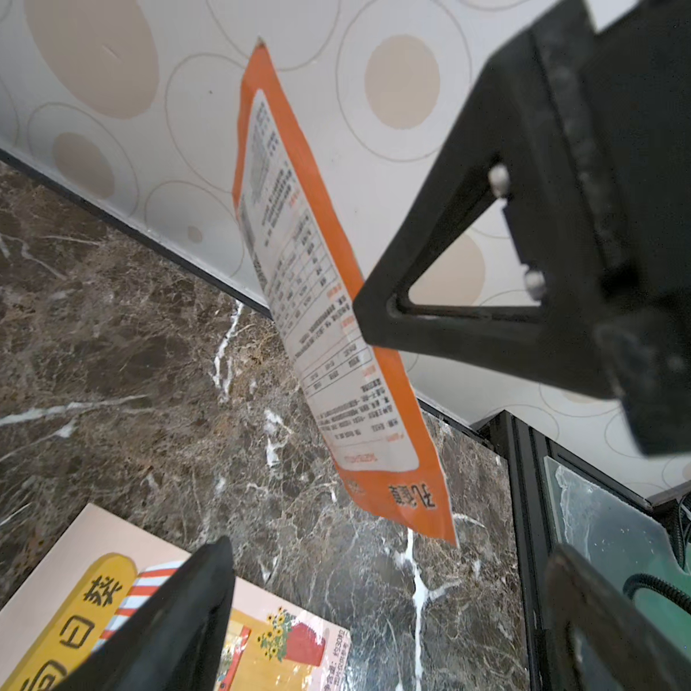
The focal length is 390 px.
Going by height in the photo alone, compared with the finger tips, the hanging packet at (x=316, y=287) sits higher.
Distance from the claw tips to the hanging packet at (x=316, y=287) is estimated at 9.0 cm.
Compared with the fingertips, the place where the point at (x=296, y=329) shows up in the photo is higher.
